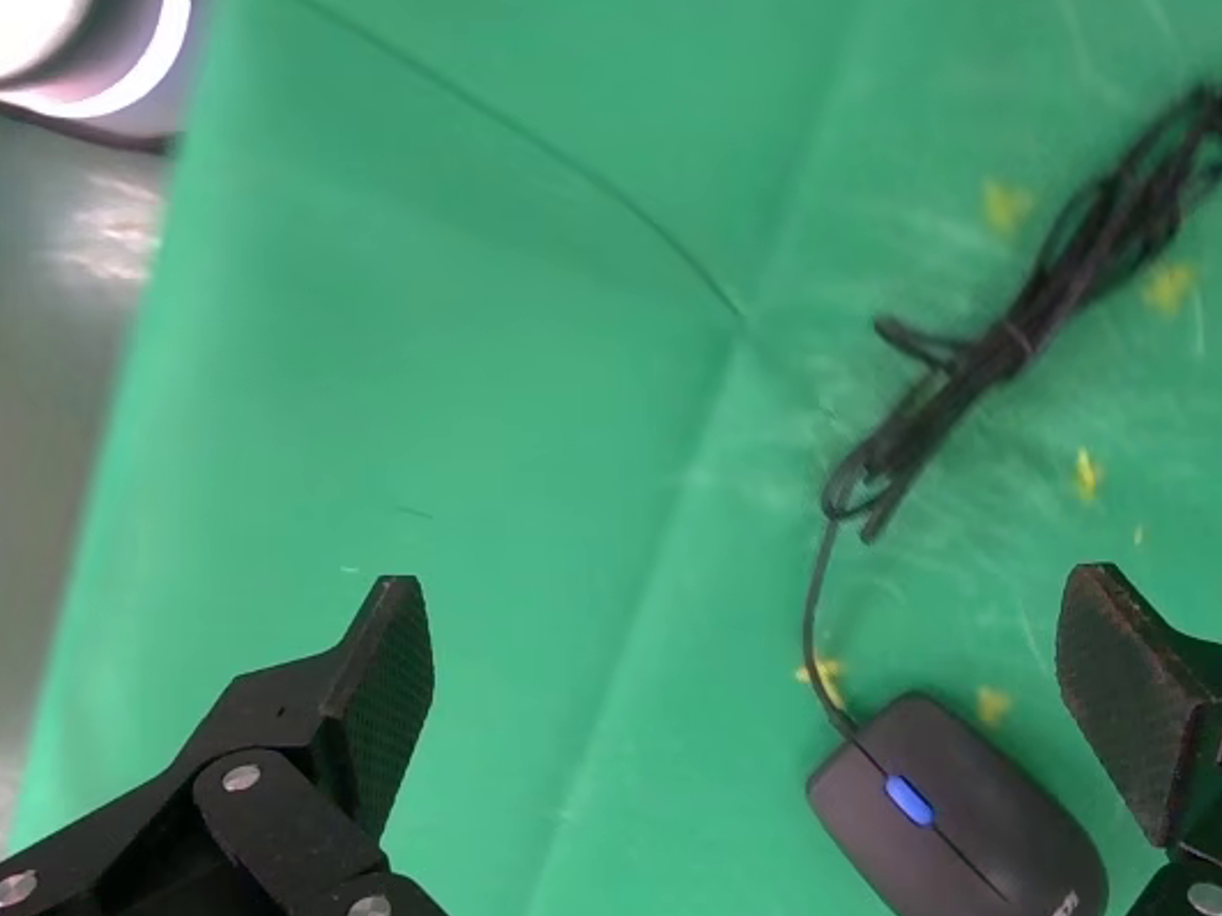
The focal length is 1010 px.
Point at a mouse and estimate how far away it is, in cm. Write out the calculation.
Location: (974, 852)
Opposite edges: (894, 913), (1029, 778)
Size in the image = sqrt((1029 - 894)^2 + (913 - 778)^2) = 191 px
Real size: about 5.9 cm
Distance = focal length * real size / size in the image = 1010 * 5.9 / 191 = 31.2 cm
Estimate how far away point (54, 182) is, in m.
0.266
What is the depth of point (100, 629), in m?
0.294
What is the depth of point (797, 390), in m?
0.291
